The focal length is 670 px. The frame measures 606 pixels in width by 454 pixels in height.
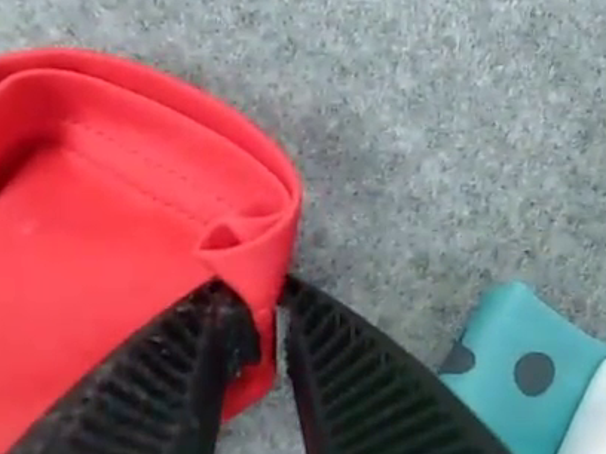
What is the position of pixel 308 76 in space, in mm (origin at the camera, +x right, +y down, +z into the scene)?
(1, -34, 150)

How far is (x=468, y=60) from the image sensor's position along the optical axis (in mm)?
156

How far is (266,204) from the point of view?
0.13m

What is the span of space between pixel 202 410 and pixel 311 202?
0.06 meters

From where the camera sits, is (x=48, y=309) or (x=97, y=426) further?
(x=48, y=309)

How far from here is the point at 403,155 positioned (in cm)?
15.4

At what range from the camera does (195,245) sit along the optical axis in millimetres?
138

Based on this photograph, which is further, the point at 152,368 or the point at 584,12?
the point at 584,12

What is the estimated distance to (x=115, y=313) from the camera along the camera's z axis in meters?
0.13

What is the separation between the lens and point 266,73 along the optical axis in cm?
14.8

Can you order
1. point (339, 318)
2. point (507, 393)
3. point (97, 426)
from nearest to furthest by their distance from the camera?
point (97, 426) < point (339, 318) < point (507, 393)

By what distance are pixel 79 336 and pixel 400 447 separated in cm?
7.0

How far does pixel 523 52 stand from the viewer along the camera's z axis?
158 mm

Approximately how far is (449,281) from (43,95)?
0.315 feet

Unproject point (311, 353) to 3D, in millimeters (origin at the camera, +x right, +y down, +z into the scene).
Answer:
(1, 21, 112)

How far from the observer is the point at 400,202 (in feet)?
0.51

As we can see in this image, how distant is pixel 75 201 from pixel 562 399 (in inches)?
4.40
